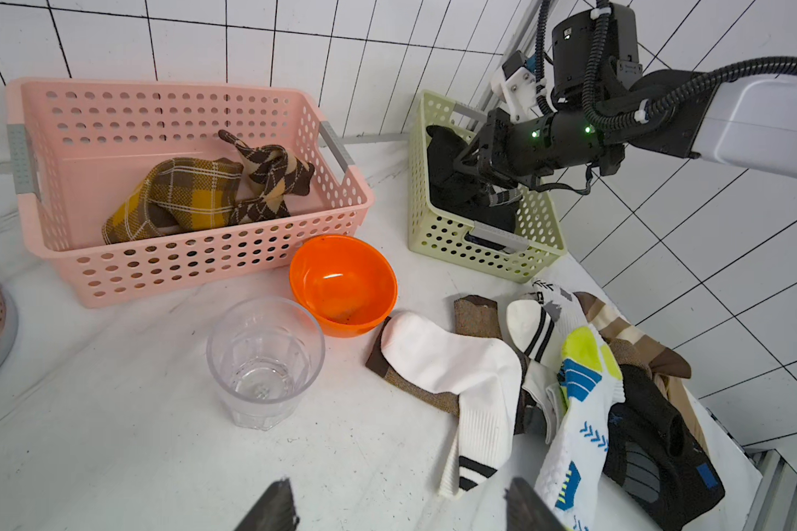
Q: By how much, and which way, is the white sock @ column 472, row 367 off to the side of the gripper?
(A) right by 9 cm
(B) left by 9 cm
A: A
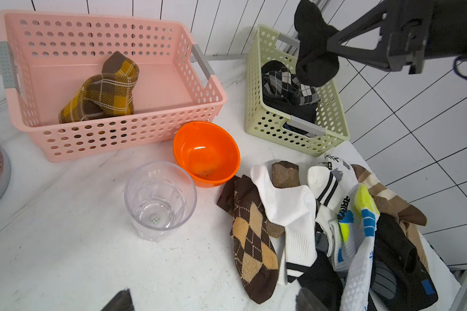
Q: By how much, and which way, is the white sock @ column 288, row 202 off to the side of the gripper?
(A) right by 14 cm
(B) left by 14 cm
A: A
